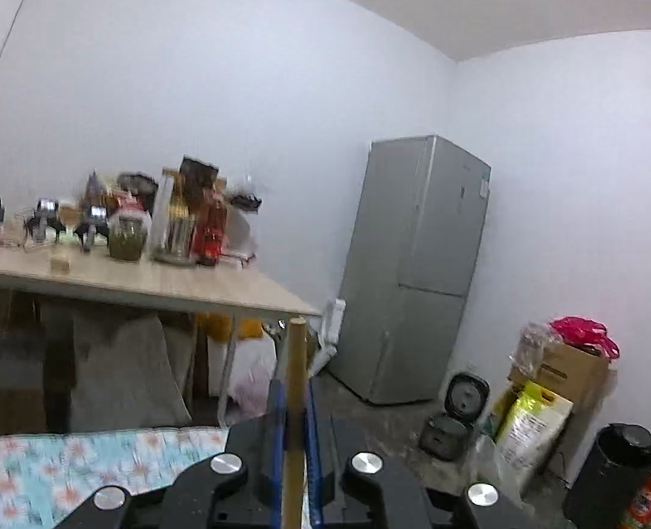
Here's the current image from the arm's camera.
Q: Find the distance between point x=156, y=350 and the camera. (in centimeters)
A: 134.9 centimeters
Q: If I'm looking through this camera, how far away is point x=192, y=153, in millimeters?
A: 1995 millimeters
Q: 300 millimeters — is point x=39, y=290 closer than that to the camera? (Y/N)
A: N
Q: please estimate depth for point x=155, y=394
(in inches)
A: 52.4 inches
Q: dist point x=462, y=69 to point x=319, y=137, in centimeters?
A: 152.6 centimeters
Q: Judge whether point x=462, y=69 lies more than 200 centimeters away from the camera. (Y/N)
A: Y
